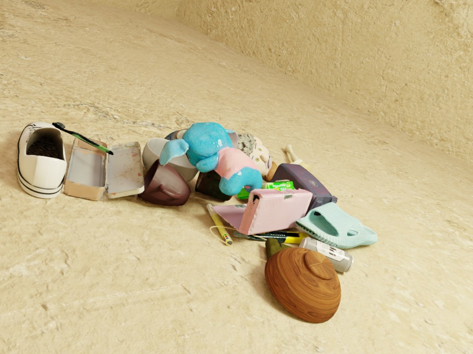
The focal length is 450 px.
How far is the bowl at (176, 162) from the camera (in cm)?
102.6
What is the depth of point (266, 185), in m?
1.061
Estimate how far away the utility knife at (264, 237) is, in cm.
95.3
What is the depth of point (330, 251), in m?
0.912
